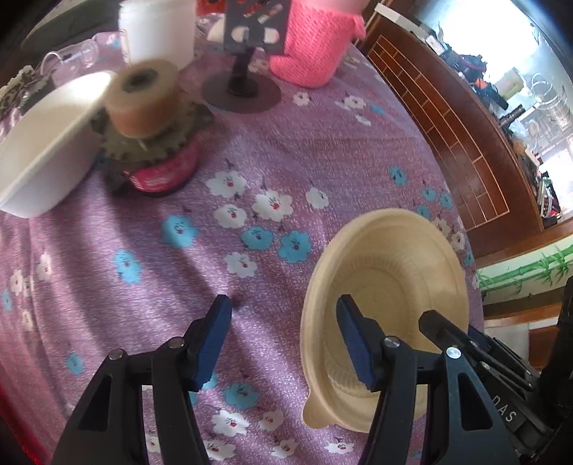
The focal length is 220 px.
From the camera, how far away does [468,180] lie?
0.532 m

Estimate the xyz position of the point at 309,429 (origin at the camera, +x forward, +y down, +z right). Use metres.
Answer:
(0.113, 0.133, 0.017)

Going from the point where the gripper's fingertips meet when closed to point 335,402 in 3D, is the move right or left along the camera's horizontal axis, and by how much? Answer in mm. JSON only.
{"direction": "right", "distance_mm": 25}

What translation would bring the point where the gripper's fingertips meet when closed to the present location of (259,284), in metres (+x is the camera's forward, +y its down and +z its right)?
(0.005, -0.008, -0.015)

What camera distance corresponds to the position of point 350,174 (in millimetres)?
180

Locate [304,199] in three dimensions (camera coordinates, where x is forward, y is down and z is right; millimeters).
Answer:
(160, -31, 14)

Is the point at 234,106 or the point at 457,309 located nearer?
the point at 457,309

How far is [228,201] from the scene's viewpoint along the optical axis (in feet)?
0.480

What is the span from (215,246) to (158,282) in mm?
43

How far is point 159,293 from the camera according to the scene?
4.50 inches

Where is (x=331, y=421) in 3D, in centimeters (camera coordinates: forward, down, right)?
(8.1, 9.0, 2.3)

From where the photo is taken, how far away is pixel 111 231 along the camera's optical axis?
11.1cm

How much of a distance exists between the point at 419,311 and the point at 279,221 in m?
0.142

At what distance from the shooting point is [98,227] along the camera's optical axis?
0.109 m

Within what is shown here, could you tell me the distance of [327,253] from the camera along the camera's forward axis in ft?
0.351

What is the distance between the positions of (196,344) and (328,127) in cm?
20.4

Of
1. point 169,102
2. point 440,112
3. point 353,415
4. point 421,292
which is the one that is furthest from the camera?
point 440,112

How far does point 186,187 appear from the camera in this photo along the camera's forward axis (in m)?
0.140

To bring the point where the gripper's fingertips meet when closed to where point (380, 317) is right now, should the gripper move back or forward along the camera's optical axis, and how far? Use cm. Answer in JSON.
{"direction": "forward", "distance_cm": 2.3}

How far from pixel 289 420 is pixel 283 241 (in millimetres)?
125

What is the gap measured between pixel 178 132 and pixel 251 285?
0.320 ft

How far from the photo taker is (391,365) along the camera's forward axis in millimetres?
61

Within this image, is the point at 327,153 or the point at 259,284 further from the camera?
the point at 327,153

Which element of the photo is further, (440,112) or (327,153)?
(440,112)

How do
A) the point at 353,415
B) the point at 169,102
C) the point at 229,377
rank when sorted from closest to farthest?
1. the point at 169,102
2. the point at 353,415
3. the point at 229,377

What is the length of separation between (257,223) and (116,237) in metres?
0.098

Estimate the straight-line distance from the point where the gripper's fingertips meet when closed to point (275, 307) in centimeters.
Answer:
0.9
